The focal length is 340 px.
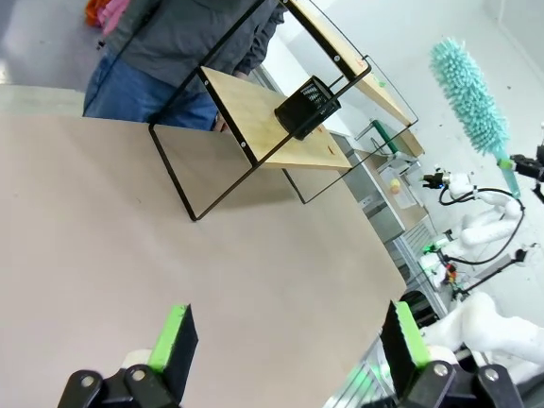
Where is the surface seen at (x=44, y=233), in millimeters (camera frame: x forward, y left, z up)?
(360, 284, -33)

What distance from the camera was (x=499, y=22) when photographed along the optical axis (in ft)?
9.516

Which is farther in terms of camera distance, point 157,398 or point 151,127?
point 151,127

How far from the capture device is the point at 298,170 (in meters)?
1.048

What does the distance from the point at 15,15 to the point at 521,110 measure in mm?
4539

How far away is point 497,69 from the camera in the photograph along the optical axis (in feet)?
9.697

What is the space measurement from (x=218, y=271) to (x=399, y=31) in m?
3.362

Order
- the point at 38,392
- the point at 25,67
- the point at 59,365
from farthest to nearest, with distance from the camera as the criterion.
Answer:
the point at 25,67 > the point at 59,365 > the point at 38,392

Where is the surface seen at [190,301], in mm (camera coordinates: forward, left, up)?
(467, 118, -140)

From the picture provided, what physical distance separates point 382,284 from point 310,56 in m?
2.184

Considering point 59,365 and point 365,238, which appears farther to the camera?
point 365,238

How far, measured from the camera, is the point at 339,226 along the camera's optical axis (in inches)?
40.25

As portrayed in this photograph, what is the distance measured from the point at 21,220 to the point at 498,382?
0.465 metres

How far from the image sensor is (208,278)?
0.523 metres

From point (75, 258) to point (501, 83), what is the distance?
3.973 metres

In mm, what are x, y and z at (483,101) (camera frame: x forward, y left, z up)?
(586, -430, 216)

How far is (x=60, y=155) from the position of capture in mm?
445

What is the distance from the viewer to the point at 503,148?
61.7 cm

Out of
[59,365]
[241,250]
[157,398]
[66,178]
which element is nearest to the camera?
[157,398]

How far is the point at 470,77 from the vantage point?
1.895 ft

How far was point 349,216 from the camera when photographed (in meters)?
1.134

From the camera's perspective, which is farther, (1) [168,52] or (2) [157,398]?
(1) [168,52]

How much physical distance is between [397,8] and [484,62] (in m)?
1.226
